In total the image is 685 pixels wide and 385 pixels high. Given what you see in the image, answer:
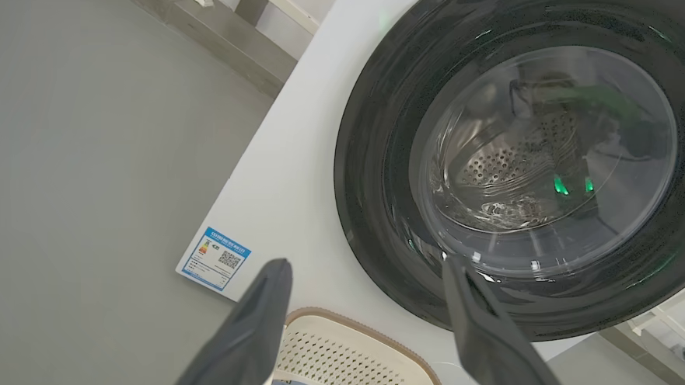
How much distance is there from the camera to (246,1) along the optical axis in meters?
1.17

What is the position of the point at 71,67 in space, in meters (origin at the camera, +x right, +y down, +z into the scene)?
(-0.518, -0.239, 0.776)

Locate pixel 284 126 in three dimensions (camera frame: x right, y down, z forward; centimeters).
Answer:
(-6.2, -7.1, 43.0)

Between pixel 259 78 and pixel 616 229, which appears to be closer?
pixel 616 229

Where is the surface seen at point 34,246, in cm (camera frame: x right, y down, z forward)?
(-38.7, 6.9, 50.9)

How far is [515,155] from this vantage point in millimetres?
460

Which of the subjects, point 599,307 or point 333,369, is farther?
point 333,369

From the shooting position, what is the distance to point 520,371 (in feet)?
0.24

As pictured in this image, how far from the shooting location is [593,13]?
1.103 ft

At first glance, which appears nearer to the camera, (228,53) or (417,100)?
(417,100)

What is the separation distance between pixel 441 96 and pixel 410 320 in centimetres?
34.7

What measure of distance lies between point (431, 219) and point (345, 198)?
12.5 cm

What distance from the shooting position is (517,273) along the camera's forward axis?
0.51 metres

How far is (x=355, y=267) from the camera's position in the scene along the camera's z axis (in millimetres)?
527

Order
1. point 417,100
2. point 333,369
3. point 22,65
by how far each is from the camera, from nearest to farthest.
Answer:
point 417,100 < point 333,369 < point 22,65

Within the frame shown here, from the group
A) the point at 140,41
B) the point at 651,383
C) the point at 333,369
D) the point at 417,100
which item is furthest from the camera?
the point at 651,383

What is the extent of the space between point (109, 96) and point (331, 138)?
1.895 ft

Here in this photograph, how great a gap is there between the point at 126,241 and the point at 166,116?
1.137ft

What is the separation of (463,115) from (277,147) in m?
0.21

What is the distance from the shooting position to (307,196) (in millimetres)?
473

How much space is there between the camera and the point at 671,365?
1.48 m

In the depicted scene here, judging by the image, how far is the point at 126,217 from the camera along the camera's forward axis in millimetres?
617

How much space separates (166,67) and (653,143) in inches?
38.73
